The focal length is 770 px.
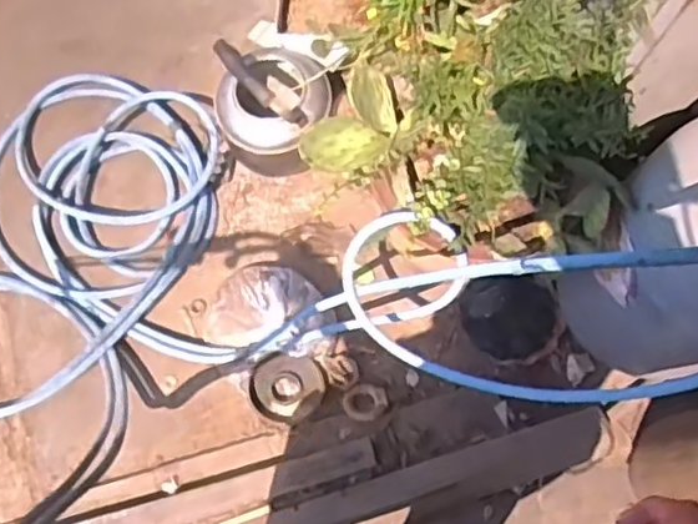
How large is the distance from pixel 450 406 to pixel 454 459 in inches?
3.54

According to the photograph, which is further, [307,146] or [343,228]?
[343,228]

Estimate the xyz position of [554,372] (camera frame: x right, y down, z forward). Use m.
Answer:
(0.359, 0.193, 1.353)

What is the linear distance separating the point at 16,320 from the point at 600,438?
3.403 feet

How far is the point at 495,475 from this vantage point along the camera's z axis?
1.302m

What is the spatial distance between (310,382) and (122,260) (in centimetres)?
41.5

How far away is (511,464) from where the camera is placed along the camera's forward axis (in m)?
1.308

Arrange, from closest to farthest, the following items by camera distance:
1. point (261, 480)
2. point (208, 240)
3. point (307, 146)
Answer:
1. point (307, 146)
2. point (261, 480)
3. point (208, 240)

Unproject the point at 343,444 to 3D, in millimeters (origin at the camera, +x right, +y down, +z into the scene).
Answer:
(-10, 309, 1297)

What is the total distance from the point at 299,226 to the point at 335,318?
8.43 inches

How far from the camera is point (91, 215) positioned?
1415 millimetres

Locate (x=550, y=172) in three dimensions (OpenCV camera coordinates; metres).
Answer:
(0.288, -0.128, 1.104)

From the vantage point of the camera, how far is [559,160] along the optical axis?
3.615ft

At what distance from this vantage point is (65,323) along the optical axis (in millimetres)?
1349

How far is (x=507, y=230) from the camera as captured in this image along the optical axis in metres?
1.191

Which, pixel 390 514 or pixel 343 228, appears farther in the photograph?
pixel 343 228

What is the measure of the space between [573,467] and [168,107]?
3.238 ft

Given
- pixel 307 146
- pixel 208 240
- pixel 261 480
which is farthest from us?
pixel 208 240

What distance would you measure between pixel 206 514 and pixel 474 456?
460mm

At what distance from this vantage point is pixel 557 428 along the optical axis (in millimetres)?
1307

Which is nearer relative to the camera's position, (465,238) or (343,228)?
(465,238)

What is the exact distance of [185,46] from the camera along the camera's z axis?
4.961ft

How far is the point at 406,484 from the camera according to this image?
1.288 m
